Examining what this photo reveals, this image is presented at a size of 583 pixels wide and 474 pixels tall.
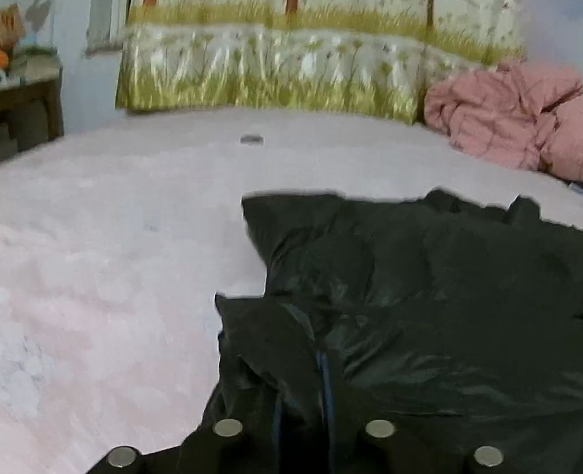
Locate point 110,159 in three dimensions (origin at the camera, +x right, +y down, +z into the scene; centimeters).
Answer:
(-35.5, -15.8, 61.5)

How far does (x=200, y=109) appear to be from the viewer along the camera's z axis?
1192mm

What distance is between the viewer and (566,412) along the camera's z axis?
13.3 centimetres

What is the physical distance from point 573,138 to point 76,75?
188.1 cm

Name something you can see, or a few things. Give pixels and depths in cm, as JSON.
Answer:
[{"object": "pink bed", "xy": [21, 312], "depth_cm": 21.3}, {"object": "crumpled pink blanket", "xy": [524, 123], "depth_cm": 87.7}, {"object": "large black shiny garment", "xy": [478, 329], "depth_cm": 19.8}, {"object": "tree-print curtain", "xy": [324, 16], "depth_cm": 110.1}]

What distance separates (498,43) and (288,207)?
135.9 centimetres

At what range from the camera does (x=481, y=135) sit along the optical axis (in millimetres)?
949

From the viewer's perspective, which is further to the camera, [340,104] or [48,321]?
[340,104]

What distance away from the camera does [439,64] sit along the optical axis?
1.142 meters

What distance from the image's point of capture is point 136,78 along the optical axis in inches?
43.77

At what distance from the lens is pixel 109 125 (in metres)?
1.014

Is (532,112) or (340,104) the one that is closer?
(532,112)

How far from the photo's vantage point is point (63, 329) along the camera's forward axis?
8.09 inches

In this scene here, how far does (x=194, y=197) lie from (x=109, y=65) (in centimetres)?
126.1

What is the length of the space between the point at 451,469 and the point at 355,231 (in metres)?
0.217

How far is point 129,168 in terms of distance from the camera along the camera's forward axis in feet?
1.820

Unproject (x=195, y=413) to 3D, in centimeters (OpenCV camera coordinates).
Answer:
(-5.1, 9.0, 16.1)

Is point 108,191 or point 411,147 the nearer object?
point 108,191
